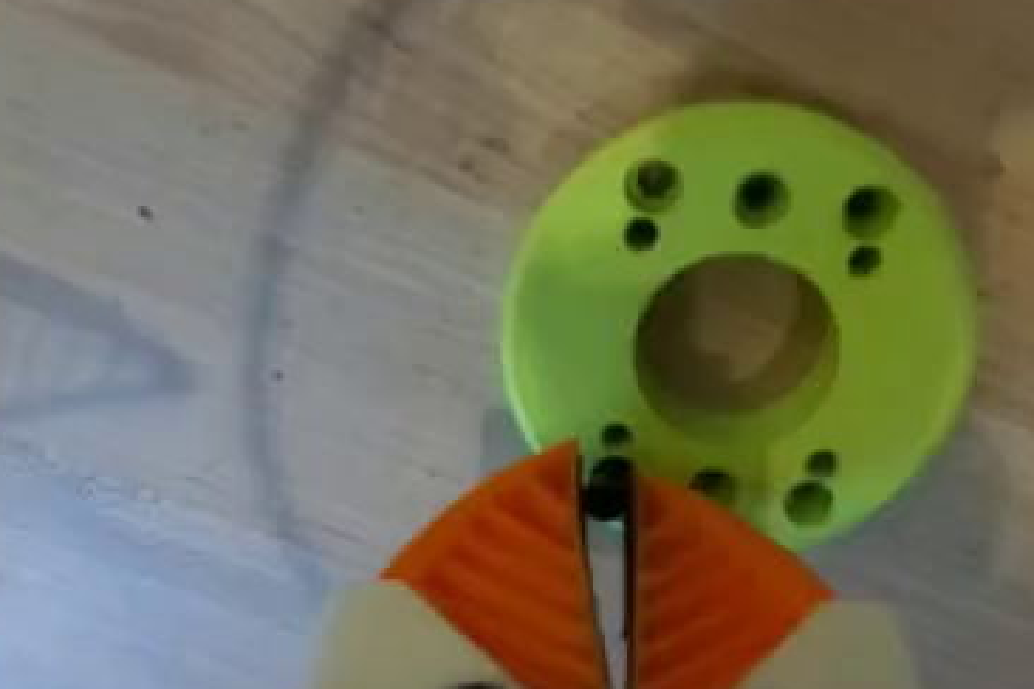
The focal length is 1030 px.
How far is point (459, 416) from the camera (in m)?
0.221
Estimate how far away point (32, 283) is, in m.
0.215
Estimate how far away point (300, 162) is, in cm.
20.2
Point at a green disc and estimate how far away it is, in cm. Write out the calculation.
Position in the image: (741, 187)
Opposite edges: (533, 223), (964, 393)
Span in the image = sqrt((964 - 533)^2 + (393 - 223)^2) = 463 px
Physical span: about 8.7 cm
Distance = focal length * physical span / span in the image = 1030 * 8.7 / 463 = 19.4 cm
